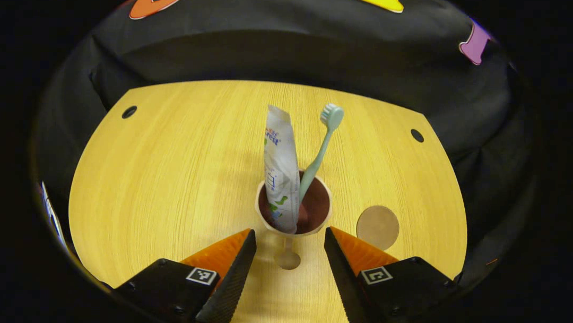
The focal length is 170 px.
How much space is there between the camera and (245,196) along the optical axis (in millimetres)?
234

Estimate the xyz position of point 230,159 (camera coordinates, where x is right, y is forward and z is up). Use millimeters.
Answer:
(-90, 264, 4)

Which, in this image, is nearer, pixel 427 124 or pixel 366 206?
pixel 366 206

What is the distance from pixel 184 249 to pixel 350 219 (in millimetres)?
246

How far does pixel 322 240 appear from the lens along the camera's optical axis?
0.207 m

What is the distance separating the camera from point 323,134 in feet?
1.005

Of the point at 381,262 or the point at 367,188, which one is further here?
the point at 367,188

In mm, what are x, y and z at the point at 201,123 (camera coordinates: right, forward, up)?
(-169, 298, 85)

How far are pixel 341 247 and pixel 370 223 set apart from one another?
0.150 meters

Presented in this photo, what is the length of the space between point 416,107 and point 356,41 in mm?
349

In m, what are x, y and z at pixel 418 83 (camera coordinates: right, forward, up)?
(0.409, 0.355, 0.282)

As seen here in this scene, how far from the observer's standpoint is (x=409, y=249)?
196 millimetres

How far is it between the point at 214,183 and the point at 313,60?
380 mm

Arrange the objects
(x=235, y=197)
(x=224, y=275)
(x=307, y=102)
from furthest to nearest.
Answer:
(x=307, y=102), (x=235, y=197), (x=224, y=275)

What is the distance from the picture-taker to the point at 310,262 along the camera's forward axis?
18.8 centimetres

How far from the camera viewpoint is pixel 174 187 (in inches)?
8.81

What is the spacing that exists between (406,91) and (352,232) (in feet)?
1.655

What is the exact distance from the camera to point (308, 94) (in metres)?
0.378

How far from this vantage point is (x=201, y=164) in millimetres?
252

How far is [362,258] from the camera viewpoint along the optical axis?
8.6 centimetres

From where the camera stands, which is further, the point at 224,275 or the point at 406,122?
the point at 406,122

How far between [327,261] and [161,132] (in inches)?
15.57

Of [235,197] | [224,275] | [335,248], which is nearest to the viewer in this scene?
[224,275]
